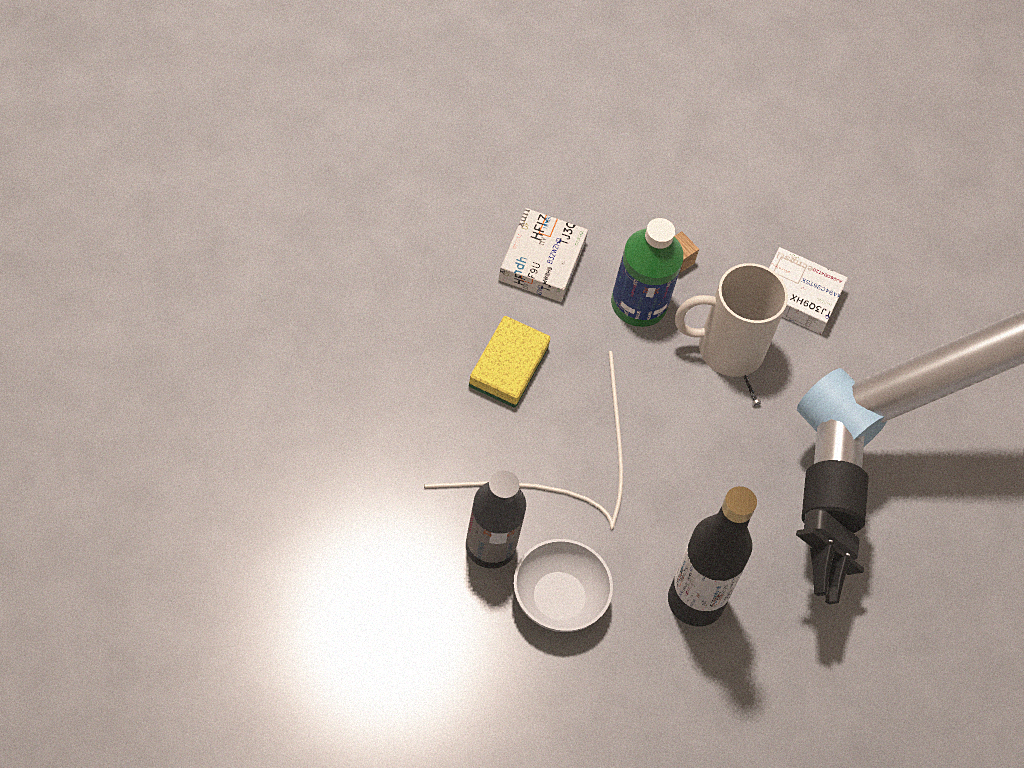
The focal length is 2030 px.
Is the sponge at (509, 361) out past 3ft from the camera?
Yes.
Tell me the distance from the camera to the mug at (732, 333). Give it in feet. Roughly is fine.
7ft.
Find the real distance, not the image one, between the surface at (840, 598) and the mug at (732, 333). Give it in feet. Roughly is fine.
1ft.
